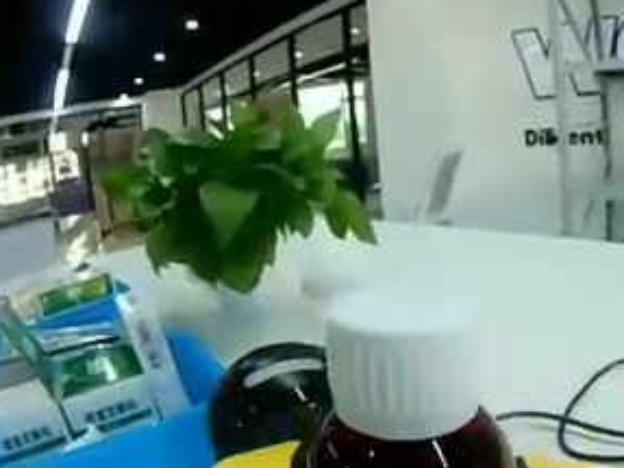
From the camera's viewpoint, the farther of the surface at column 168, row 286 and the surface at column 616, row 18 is the surface at column 616, row 18.
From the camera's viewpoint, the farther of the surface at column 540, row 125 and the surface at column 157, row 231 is the surface at column 540, row 125.
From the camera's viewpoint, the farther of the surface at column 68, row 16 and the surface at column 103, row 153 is the surface at column 103, row 153.
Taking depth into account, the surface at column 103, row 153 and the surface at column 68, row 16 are 2.42 m apart.
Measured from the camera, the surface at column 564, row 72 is 1.71 m away.
